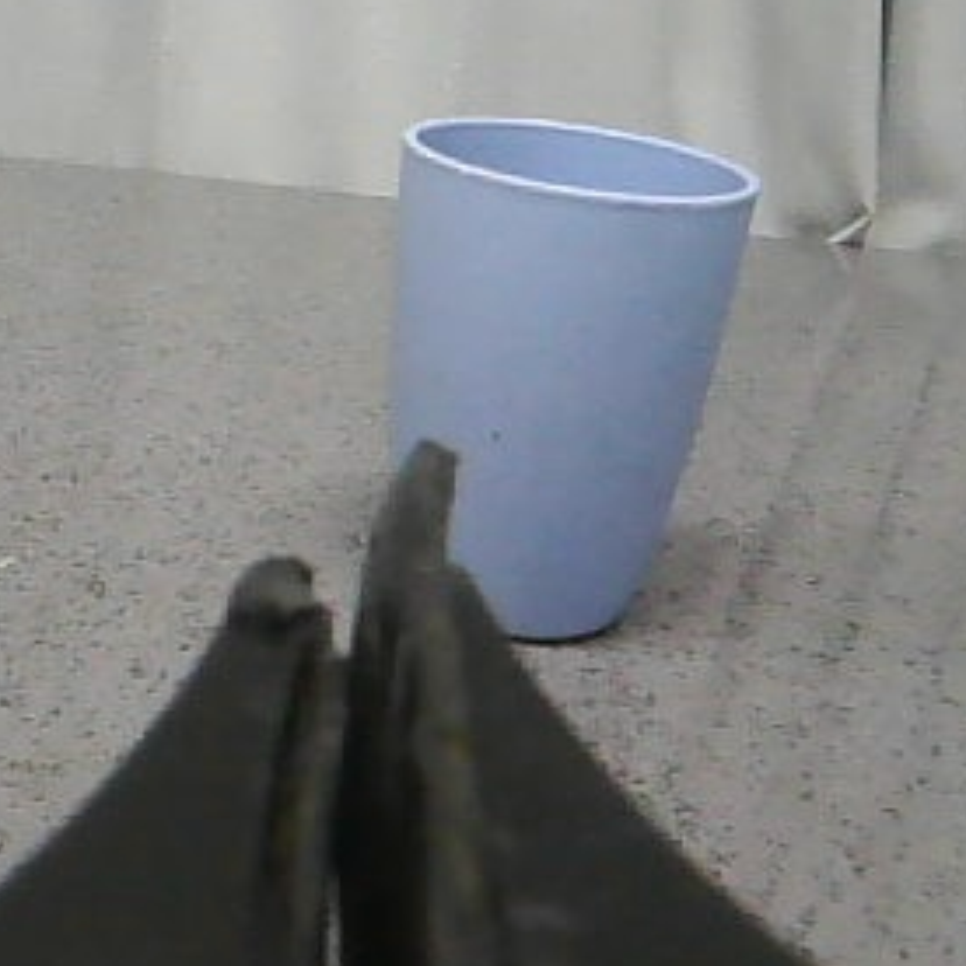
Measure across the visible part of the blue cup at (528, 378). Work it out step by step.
True span ≈ 6.8 cm
Opposite edges: (393, 359), (705, 404)
Span in the image = √((705 − 393)² + (404 − 359)²) = 315 px
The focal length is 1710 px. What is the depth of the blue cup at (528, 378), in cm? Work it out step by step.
Depth = focal length × true span / span in the image = 1710 × 6.8 / 315 = 36.9 cm
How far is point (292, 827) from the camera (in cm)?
8.7
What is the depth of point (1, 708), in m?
0.33
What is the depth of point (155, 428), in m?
0.48
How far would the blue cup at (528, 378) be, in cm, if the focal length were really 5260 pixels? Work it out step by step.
Depth = focal length × true span / span in the image = 5260 × 6.8 / 315 = 113.5 cm
